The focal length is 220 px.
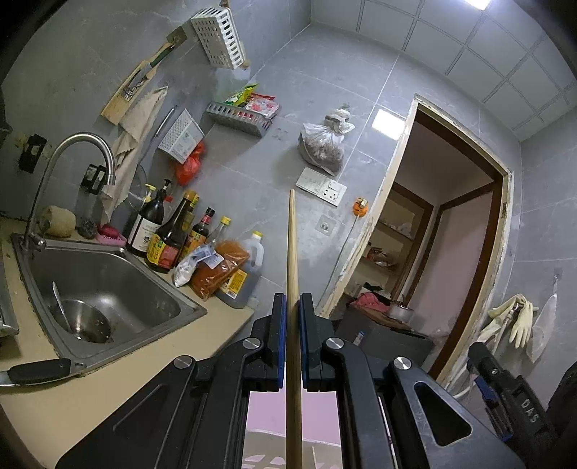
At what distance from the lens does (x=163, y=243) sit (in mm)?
565

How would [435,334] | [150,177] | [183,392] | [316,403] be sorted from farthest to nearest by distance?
[435,334], [150,177], [316,403], [183,392]

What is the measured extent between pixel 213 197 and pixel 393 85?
1.02m

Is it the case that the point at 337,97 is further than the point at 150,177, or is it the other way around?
the point at 337,97

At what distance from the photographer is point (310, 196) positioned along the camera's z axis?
77.9cm

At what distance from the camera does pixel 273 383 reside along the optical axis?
66 millimetres

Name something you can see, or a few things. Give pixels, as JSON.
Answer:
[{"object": "wooden chopstick", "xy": [291, 252]}]

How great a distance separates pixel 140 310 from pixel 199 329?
22.0cm

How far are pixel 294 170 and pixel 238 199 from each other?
23.3 centimetres

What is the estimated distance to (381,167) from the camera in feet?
2.56

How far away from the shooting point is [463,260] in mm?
1189

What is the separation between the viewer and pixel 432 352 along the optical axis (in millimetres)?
1046

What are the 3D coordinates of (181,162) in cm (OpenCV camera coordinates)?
(-38.7, -28.9, 68.9)

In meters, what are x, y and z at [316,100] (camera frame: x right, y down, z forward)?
(0.117, -0.621, 0.813)

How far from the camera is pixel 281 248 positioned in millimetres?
769

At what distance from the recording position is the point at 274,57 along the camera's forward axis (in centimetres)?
84.9

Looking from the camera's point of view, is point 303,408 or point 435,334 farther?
point 435,334

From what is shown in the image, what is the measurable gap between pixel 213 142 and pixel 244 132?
5.42 inches
